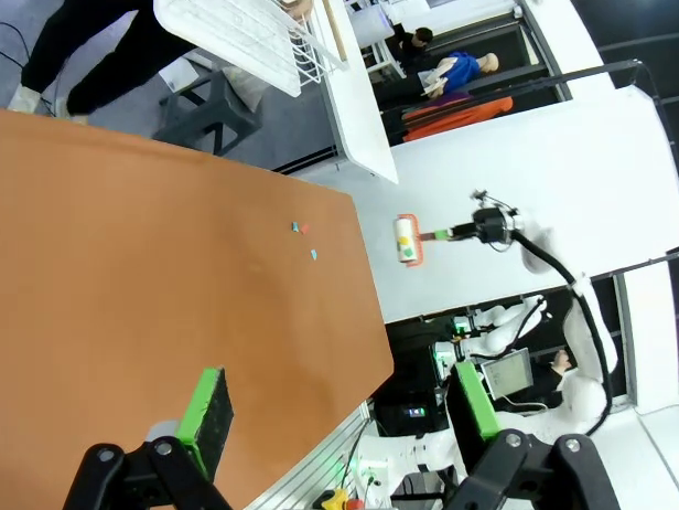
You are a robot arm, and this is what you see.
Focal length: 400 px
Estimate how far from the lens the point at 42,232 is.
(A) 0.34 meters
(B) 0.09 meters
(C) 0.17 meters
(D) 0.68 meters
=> (A) 0.34 meters
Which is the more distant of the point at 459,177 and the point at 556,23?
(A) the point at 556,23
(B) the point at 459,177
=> (A) the point at 556,23
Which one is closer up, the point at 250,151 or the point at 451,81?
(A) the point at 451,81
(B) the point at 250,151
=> (B) the point at 250,151
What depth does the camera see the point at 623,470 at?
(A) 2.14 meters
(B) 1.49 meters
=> (A) 2.14 meters
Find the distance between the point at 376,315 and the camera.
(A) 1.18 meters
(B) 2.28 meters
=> (A) 1.18 meters
